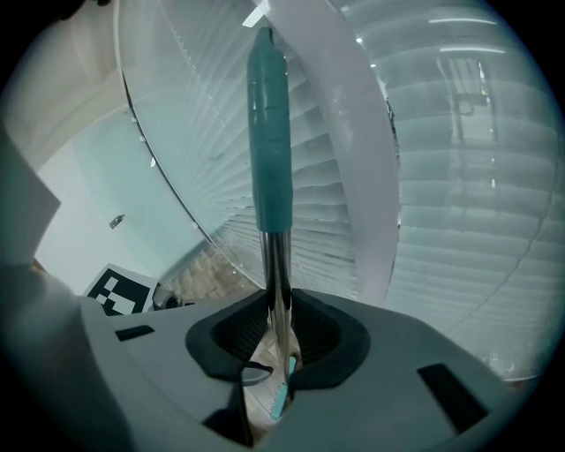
### Let me know the depth of pixel (x=266, y=185). Give it in meters. Digits only.
0.08

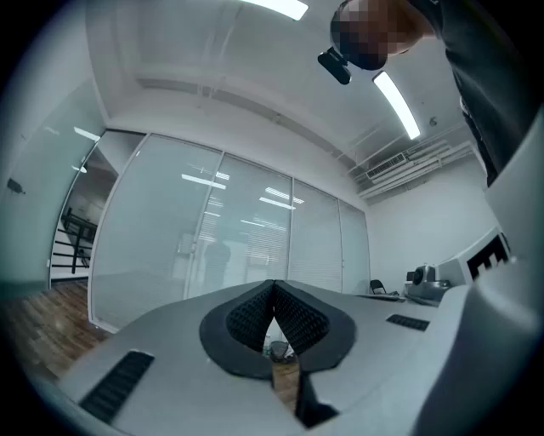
### Let me know the depth of pixel (x=160, y=173). Give it in meters. Digits only.
1.11

